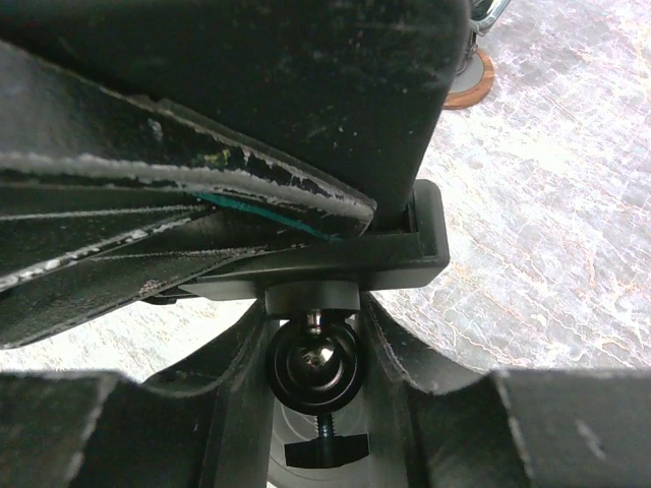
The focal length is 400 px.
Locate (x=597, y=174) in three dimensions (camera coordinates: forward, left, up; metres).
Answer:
(0.332, -0.231, 0.060)

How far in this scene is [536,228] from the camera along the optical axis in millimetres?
312

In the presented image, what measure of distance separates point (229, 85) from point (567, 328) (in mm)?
304

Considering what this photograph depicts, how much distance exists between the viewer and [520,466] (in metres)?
0.03

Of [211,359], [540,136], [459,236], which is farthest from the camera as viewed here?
[540,136]

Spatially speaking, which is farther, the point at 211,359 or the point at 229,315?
the point at 229,315

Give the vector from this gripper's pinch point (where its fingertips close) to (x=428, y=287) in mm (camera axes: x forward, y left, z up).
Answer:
(145, -79, -10)

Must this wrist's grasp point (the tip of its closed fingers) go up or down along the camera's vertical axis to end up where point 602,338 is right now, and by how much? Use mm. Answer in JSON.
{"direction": "down", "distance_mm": 44}

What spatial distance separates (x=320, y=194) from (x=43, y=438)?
0.05 m

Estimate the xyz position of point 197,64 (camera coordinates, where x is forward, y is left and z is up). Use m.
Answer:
(0.045, 0.014, 0.021)

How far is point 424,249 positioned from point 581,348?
24.2cm

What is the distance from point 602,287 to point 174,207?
1.068 ft

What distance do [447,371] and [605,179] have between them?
1.121 ft

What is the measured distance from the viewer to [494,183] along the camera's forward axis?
0.33 meters

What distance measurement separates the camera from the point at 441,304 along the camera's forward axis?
28.8 centimetres

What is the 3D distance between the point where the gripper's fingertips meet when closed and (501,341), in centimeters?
18.5

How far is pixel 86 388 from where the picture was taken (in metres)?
0.03

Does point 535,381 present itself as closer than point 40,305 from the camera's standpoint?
Yes

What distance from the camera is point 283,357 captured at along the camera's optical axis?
0.09m

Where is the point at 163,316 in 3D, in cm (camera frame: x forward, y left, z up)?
(28.9, 11.7, -5.2)

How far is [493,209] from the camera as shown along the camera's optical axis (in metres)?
0.32

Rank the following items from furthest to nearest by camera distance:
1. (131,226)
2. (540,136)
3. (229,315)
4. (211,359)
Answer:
(540,136) > (229,315) > (211,359) > (131,226)

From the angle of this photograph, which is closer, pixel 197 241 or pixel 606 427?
pixel 606 427

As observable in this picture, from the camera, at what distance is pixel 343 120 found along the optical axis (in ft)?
0.19

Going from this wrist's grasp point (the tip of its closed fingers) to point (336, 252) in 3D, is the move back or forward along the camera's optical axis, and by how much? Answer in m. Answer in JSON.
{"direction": "back", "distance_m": 0.048}

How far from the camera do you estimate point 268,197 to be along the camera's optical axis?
0.06m
